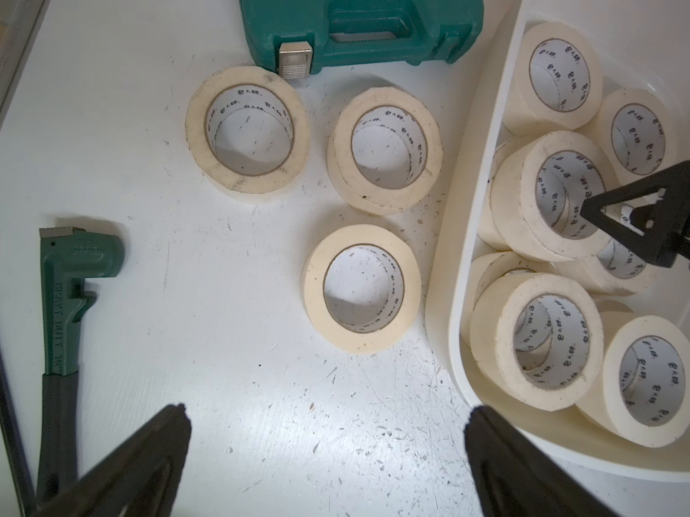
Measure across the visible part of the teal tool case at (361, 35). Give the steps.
Physical size: about 23.5 cm
Edge pixels: (246, 35), (478, 35)
Apparent size = 478 - 246 = 232 px
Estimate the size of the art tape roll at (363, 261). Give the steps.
Physical size: about 11.5 cm
Edge pixels: (322, 336), (400, 239)
Apparent size = sqrt((400 - 322)^2 + (336 - 239)^2) = 124 px
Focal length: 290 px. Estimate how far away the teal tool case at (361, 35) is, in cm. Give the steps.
Distance = focal length * physical size / apparent size = 290 * 23.5 / 232 = 29.4 cm
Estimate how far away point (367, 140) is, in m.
0.32
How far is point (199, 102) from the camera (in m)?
0.26
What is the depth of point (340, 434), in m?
0.30
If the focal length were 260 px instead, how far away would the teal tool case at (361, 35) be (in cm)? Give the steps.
Distance = focal length * physical size / apparent size = 260 * 23.5 / 232 = 26.3 cm
